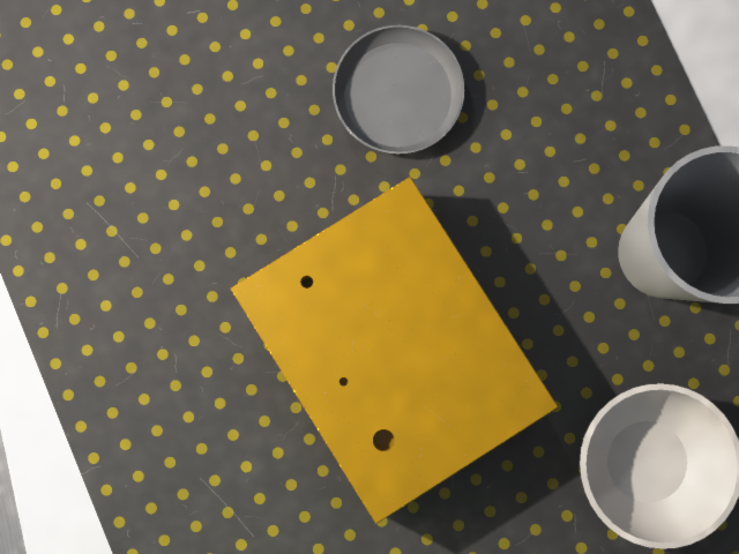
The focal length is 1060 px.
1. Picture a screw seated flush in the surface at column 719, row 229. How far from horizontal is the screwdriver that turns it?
6°
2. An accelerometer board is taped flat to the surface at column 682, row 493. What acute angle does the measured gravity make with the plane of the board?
55°
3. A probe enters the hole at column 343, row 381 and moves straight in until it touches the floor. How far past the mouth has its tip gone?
0.5 cm
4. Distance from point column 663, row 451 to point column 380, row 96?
24.9 cm
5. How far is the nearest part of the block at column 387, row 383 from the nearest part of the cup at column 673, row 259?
7.2 cm
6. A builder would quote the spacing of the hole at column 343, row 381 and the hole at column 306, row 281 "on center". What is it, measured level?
5.3 cm
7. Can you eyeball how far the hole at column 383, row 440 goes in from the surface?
1.0 cm
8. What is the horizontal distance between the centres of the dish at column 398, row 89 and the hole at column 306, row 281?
12.0 cm
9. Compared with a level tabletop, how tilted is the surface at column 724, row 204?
84°
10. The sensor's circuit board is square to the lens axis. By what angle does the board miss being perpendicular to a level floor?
84°
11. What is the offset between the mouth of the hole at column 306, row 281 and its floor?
1.2 cm
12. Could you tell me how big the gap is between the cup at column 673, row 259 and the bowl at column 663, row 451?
4.4 cm
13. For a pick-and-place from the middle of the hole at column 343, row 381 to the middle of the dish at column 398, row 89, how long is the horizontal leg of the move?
16.2 cm
